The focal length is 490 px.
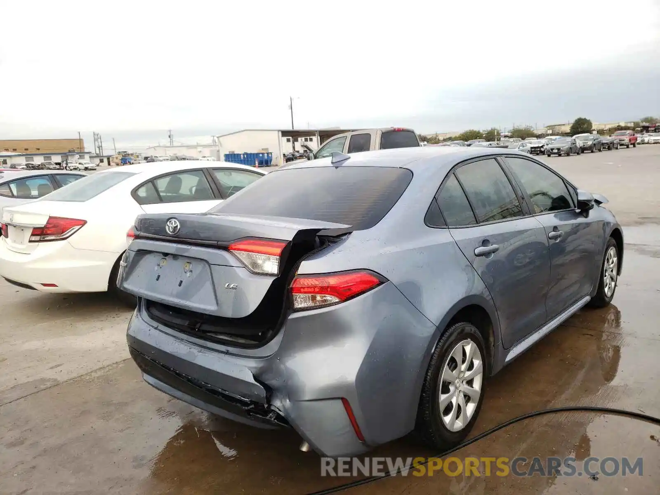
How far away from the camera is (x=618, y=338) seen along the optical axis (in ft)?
13.2

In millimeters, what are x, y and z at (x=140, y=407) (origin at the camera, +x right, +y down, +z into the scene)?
(-1296, 1093, 3346)

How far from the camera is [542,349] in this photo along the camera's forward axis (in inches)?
155

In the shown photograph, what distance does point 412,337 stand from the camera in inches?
89.4

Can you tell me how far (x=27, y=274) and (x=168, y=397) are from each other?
8.28ft

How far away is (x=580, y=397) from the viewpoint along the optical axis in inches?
124

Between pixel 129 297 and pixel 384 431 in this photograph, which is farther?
pixel 129 297

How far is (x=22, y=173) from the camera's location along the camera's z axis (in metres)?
9.37

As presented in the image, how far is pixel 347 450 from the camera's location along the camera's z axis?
2.17 m

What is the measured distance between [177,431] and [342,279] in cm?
166

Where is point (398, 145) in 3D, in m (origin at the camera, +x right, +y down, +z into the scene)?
(1.65, -2.46, 11.84)

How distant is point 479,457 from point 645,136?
7126 cm

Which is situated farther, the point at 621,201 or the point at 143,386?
the point at 621,201

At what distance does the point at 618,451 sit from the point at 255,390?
6.47 feet

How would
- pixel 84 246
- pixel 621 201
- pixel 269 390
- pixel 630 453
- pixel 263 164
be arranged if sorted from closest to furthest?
pixel 269 390 < pixel 630 453 < pixel 84 246 < pixel 621 201 < pixel 263 164

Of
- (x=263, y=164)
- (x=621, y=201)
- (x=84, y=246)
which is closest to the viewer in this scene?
(x=84, y=246)

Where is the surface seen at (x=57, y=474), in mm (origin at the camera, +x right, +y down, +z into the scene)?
(-1473, 1230, 2645)

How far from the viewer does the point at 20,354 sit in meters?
4.32

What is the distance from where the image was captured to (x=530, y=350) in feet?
12.8

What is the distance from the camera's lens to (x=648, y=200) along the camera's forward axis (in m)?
12.0

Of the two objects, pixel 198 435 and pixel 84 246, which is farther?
pixel 84 246

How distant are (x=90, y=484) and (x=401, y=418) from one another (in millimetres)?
1662

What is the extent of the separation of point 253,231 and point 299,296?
0.37 meters
